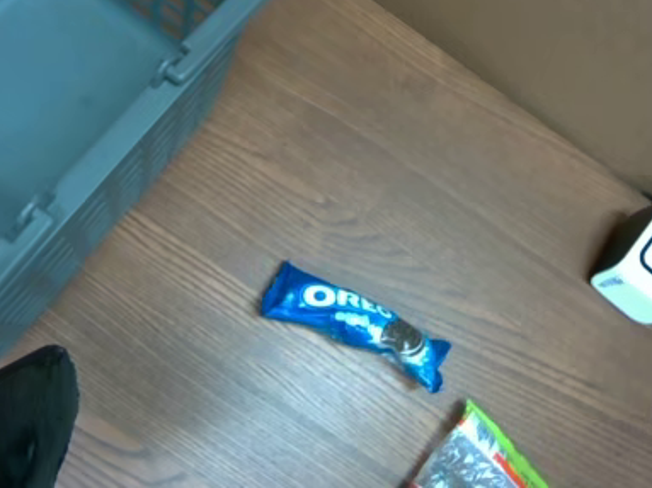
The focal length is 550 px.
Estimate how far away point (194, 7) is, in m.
0.493
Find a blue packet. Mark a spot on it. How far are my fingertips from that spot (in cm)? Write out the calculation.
Where the fingertips would meet: at (355, 380), depth: about 9.5 cm
Blue packet: at (307, 301), depth: about 51.6 cm
Forward = object depth - fingertip depth = 51.6 - 9.5 = 42.1 cm
Right of the fingertips: about -4.9 cm
Down from the fingertips: about 7.5 cm
Total distance = sqrt(forward^2 + right^2 + down^2) = sqrt(42.1^2 + (-4.9)^2 + 7.5^2) = 43.0 cm
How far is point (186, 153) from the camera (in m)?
0.559
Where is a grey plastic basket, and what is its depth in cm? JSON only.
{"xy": [38, 2], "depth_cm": 54.8}
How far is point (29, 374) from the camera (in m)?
0.083
